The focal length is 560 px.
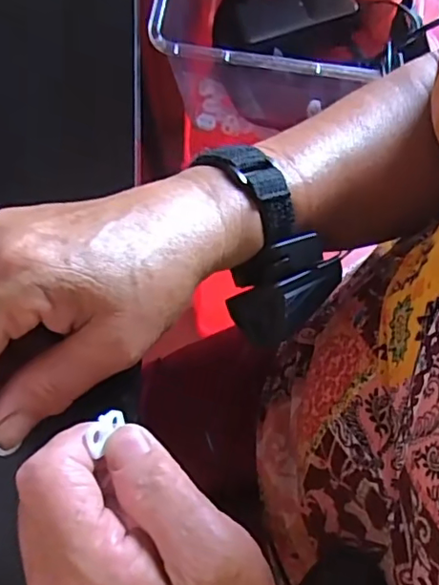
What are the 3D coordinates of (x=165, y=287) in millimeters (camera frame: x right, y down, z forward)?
(-21, -1, 225)

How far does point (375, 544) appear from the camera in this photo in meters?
0.248

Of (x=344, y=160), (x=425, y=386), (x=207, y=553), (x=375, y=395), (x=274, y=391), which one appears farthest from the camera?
(x=274, y=391)

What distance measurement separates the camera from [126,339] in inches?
8.64

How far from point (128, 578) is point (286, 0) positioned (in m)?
0.624

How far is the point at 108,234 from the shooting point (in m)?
0.218

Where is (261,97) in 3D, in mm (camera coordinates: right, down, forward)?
(46, -204, 608)

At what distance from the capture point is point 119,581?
0.546 ft

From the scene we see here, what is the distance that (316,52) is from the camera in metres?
0.657

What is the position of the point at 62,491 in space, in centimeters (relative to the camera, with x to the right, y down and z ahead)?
(-4.9, 6.2, 17.4)

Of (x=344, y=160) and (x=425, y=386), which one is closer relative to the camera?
(x=425, y=386)

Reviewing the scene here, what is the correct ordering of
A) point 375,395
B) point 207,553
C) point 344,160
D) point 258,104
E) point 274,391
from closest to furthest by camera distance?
point 207,553
point 375,395
point 344,160
point 274,391
point 258,104

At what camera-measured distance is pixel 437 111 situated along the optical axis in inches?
11.60

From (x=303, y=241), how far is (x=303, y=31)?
443 millimetres

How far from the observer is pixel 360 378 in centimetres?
27.4

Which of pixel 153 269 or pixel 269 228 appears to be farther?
pixel 269 228

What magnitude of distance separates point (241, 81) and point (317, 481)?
45.3 centimetres

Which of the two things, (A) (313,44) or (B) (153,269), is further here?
(A) (313,44)

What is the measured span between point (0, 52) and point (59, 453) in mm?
281

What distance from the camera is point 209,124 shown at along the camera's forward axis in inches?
24.95

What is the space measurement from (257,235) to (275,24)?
450mm

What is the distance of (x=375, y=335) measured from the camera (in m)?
0.282
